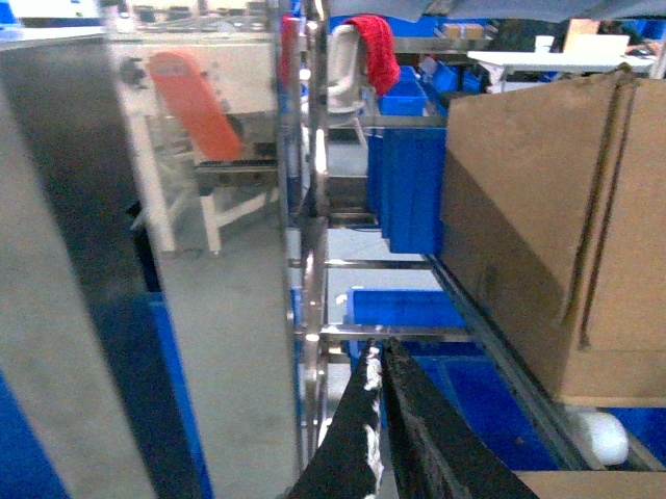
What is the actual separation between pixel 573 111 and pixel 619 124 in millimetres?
29

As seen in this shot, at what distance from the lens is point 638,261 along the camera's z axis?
236 mm

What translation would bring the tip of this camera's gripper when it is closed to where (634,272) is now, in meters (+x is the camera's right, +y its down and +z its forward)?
(0.155, -0.016, 0.138)

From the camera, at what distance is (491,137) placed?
35.6 cm

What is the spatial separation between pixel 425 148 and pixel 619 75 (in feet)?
1.029

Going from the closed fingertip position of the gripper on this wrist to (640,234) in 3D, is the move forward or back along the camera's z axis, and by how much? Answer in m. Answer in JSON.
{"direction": "forward", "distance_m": 0.131}

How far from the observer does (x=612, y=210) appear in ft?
0.741

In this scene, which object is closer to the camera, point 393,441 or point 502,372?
point 393,441

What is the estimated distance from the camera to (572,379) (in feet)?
0.871

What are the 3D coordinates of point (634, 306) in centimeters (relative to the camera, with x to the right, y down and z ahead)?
(16.9, 2.7, 24.6)

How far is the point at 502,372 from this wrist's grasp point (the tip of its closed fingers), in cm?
28.8

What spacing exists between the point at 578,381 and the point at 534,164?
0.476 feet

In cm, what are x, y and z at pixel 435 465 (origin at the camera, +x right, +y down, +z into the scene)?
(1.4, 3.2, 6.7)

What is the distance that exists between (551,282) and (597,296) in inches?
1.84

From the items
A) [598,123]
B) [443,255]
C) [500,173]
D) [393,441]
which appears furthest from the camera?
[443,255]

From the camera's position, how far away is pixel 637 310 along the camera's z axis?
0.810ft

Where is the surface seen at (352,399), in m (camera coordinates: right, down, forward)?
(0.001, 0.025, 0.076)

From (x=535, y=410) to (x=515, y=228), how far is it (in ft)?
0.431

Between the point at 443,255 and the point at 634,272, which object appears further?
the point at 443,255

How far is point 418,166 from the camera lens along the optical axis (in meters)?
0.534

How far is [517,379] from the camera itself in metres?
0.324

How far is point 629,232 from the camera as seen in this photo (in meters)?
0.230

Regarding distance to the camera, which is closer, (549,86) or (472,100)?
(549,86)

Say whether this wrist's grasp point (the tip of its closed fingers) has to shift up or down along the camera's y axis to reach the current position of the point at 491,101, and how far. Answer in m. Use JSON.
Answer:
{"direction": "up", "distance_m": 0.157}

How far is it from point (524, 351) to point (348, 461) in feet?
1.011

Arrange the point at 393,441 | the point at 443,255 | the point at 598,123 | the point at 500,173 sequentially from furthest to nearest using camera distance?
the point at 443,255 → the point at 500,173 → the point at 598,123 → the point at 393,441

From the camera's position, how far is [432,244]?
0.587 m
